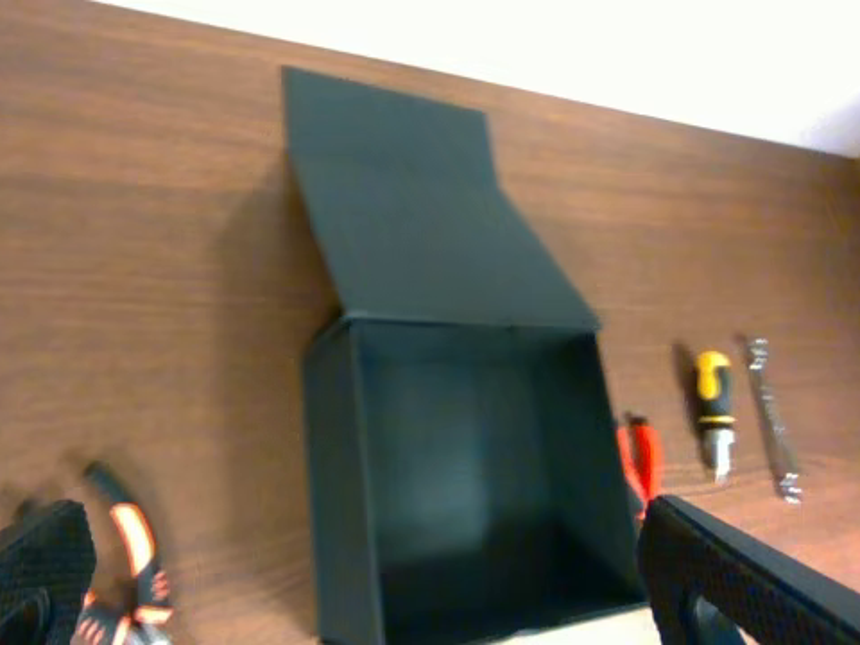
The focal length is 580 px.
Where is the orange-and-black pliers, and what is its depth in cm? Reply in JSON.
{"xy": [636, 432], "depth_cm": 50.8}
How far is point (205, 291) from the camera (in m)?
0.388
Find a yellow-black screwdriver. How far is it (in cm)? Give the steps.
Position in the image: (715, 411)
Edge pixels: (715, 352), (715, 481)
Apparent size = 481 - 352 = 129 px
True size ≈ 12.0 cm
Distance = focal length × true size / apparent size = 580 × 12.0 / 129 = 54.0 cm
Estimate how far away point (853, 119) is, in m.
0.761
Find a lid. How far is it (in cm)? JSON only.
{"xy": [436, 258], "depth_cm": 40.4}
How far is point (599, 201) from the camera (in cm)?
59.0
